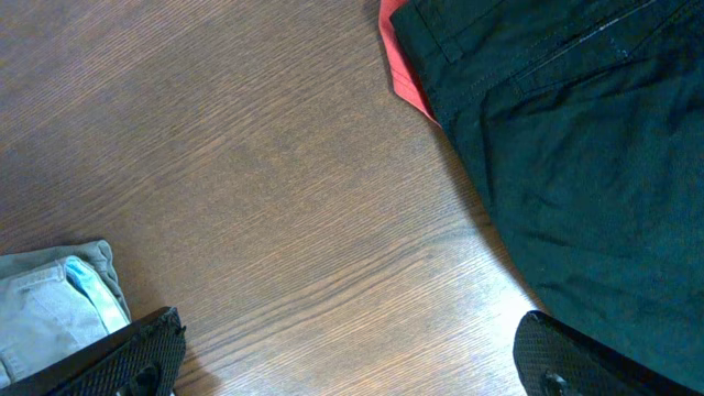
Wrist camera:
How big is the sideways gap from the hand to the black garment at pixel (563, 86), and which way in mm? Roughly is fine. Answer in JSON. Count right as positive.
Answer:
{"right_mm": 155}
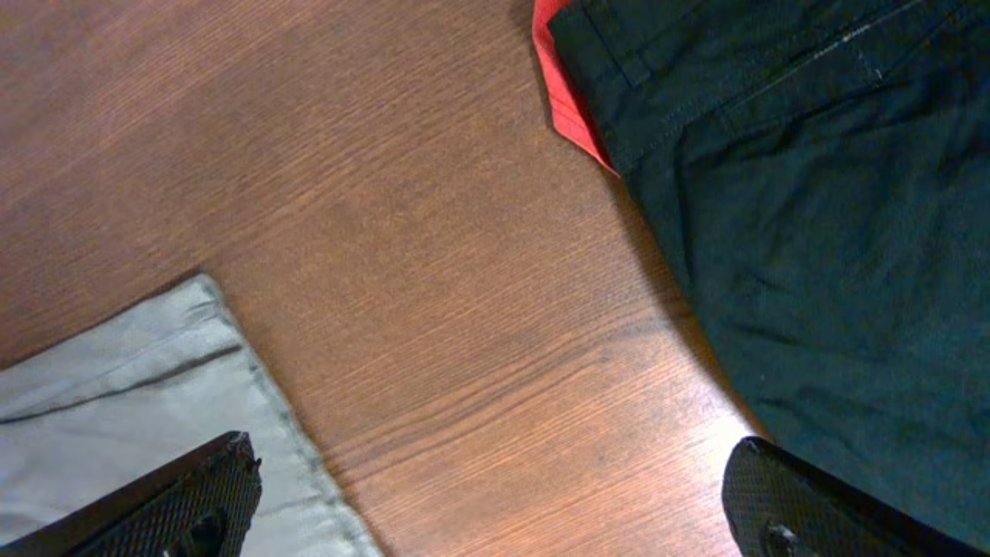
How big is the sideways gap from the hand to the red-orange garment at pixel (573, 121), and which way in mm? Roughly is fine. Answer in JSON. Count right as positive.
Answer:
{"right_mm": 47}
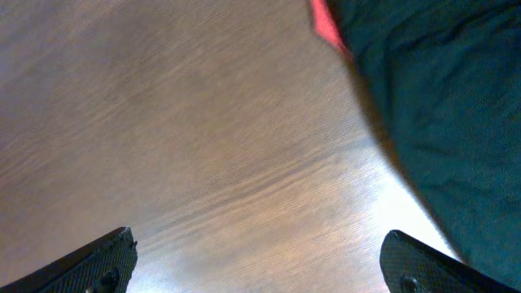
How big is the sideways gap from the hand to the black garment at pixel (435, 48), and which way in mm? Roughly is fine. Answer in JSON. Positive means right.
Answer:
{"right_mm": 160}
